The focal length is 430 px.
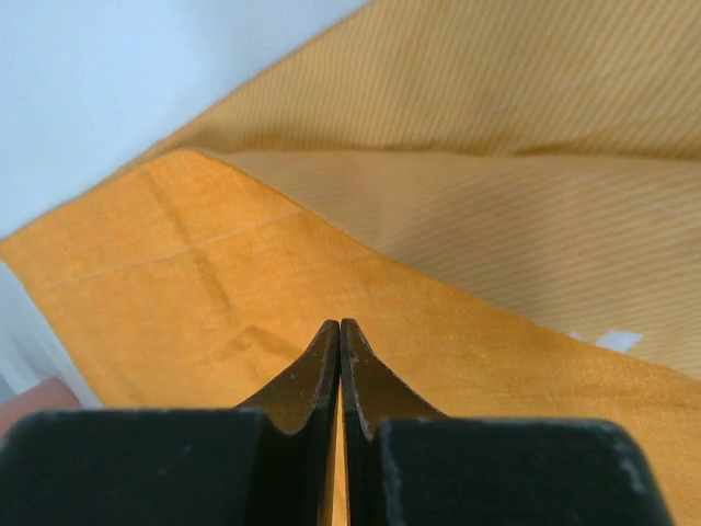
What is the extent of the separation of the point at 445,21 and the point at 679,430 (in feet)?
0.487

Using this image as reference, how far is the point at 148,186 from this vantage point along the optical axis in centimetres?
22.1

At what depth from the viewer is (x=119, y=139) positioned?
0.715 feet

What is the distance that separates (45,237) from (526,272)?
339 mm

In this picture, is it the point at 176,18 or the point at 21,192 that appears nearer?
the point at 176,18

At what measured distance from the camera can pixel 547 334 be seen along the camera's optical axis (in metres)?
0.147

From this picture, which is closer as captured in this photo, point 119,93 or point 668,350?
point 668,350

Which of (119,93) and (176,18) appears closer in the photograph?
(176,18)

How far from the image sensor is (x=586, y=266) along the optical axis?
116 mm

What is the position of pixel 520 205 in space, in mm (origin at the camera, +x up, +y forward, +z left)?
(17, 119, -47)

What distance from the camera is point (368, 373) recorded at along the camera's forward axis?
0.095m

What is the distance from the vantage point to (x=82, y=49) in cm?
20.2

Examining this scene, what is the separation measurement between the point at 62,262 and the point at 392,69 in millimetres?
303

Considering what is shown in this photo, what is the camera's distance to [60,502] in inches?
1.16

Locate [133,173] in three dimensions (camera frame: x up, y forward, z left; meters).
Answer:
(0.049, 0.222, 0.113)

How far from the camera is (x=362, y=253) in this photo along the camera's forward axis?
0.171m

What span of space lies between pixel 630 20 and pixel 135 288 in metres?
0.282

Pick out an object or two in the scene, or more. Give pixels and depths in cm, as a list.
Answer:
- orange cloth (219, 274): 22.5 cm
- paler underside (526, 230): 11.9 cm
